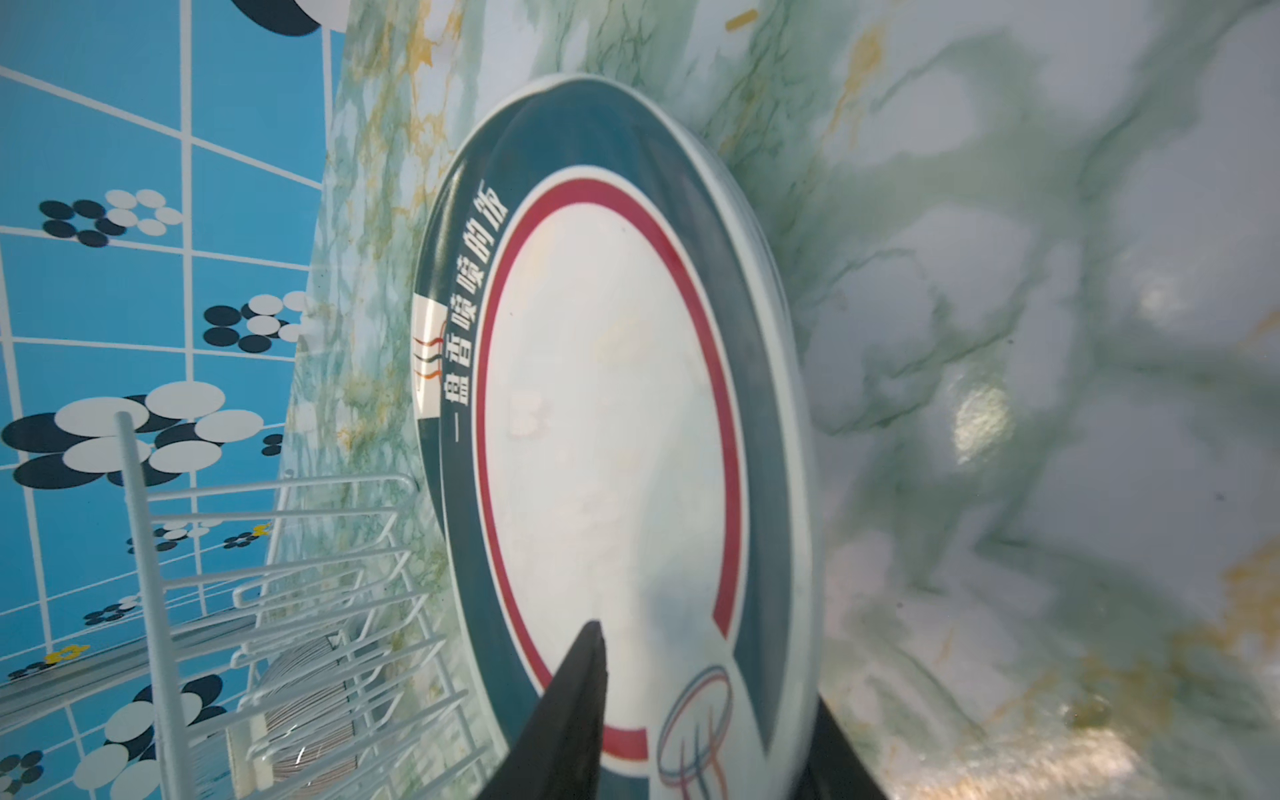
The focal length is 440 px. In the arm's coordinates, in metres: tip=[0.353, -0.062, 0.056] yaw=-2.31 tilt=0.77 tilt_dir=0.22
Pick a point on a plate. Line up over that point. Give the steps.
Plate: at (571, 218)
Going straight down, the gripper lands at: (721, 602)
Error right in the picture ≈ -0.053 m
Error up in the picture ≈ 0.097 m
Picture right, in the arm's axes = (cos(yaw), sin(yaw)) = (cos(-2.31), sin(-2.31)) = (-0.674, -0.739)
Picture up, in the arm's axes = (-sin(yaw), cos(yaw)) = (0.739, -0.674)
Move = error right * picture right + error up * picture up = -0.053 * (-0.674, -0.739) + 0.097 * (0.739, -0.674) = (0.107, -0.026) m
New position = tip + move = (0.353, -0.062) + (0.107, -0.026) = (0.460, -0.088) m
Distance to move = sqrt(0.107^2 + (-0.026)^2) = 0.110 m
Lined up already (within 0.02 m)? 0.110 >= 0.02, so no
